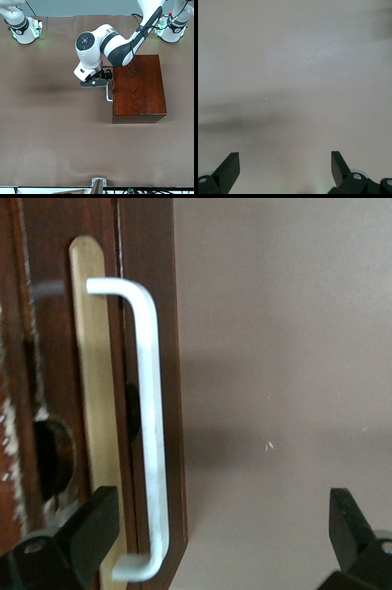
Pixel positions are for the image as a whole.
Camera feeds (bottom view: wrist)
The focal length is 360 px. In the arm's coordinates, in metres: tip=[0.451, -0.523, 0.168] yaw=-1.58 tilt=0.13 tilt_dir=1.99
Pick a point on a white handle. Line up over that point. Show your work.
White handle: at (149, 423)
Going straight down, the gripper lands at: (258, 410)
Offset right in the picture ≈ -0.041 m
Offset up in the picture ≈ 0.033 m (measured in the arm's xy plane; from this camera angle, the point appears below the landing spot)
Picture right, in the arm's axes = (cos(yaw), sin(yaw)) = (cos(-1.58), sin(-1.58)) = (-0.009, -1.000)
Picture up, in the arm's axes = (-sin(yaw), cos(yaw)) = (1.000, -0.009)
Move = offset right × picture right + offset up × picture up = -0.041 × (-0.009, -1.000) + 0.033 × (1.000, -0.009) = (0.033, 0.041) m
Goal = tip + move = (0.451, -0.523) + (0.033, 0.041) = (0.484, -0.482) m
Distance to move = √(0.033² + 0.041²) = 0.053 m
Lined up already (within 0.02 m)? 0.053 ≥ 0.02, so no
